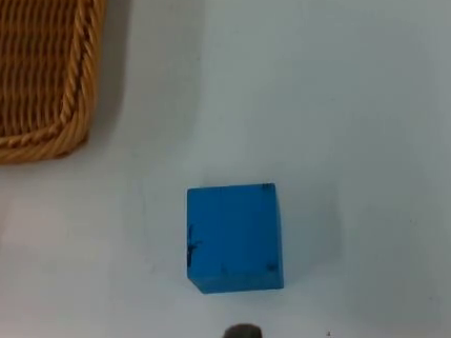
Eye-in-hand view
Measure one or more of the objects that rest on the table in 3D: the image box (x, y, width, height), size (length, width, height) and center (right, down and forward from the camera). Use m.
- blue cube: [186, 183, 98, 111]; [0.052, 0.049, 0.049]; [0.008, 0.043, 0.366] m

